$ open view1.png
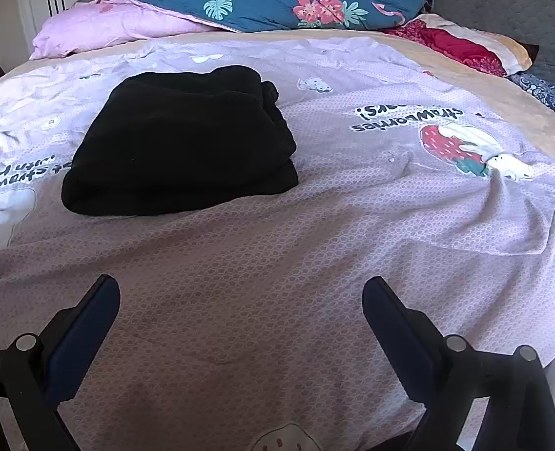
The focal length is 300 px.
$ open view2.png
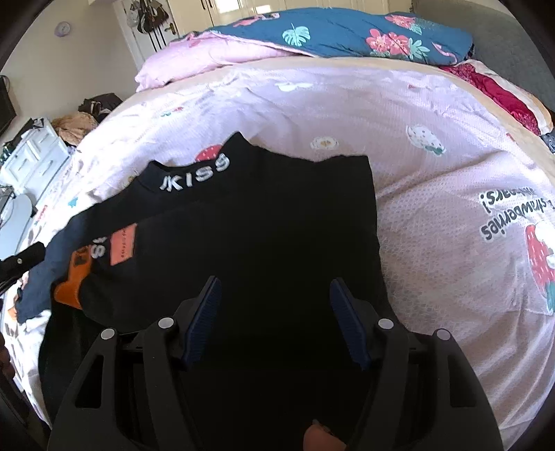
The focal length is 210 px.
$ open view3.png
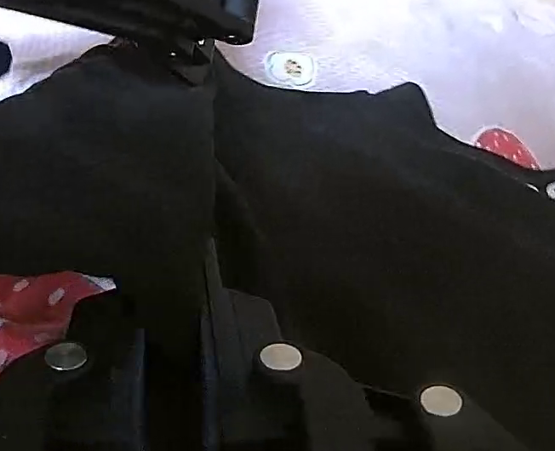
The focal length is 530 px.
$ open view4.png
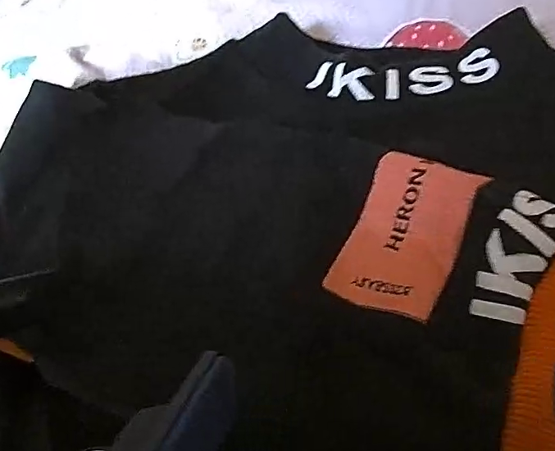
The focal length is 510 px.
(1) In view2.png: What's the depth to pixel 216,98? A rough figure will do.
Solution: About 40cm from the camera.
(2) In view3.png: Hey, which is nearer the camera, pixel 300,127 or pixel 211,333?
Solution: The closer one is pixel 211,333.
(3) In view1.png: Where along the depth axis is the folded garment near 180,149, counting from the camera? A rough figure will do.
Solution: Roughly 21cm from the viewpoint.
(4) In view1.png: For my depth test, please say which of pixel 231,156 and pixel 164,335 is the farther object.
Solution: My answer is pixel 231,156.
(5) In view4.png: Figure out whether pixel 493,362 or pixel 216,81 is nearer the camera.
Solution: Pixel 493,362, it seems.
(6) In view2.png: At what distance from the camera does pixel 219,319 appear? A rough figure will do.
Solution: The depth is 13cm.
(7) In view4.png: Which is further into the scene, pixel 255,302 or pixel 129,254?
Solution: Pixel 129,254 sits farther back.
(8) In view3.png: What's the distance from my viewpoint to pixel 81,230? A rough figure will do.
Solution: It's 11cm away.
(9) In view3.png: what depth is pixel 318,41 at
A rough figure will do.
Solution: It's 35cm away.
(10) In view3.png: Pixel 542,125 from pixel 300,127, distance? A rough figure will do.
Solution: That's roughly 22cm.
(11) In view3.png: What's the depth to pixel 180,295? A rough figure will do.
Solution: About 10cm from the camera.
